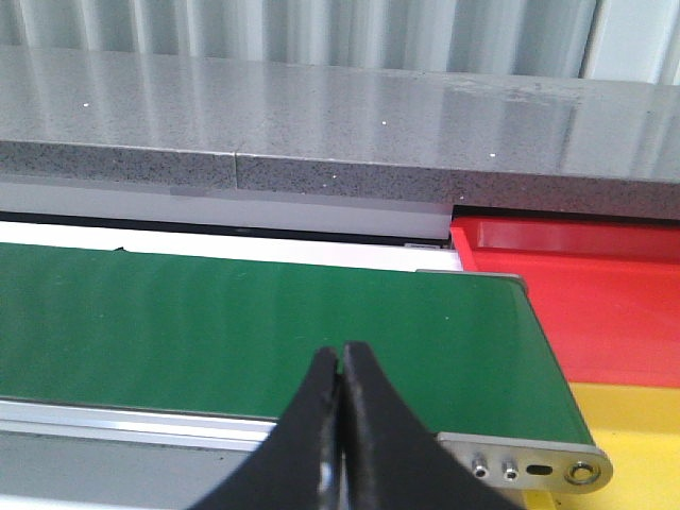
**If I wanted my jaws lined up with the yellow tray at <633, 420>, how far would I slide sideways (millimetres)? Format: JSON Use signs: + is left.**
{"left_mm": -185}

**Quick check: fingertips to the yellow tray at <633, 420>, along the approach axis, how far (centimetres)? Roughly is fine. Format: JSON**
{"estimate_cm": 18}

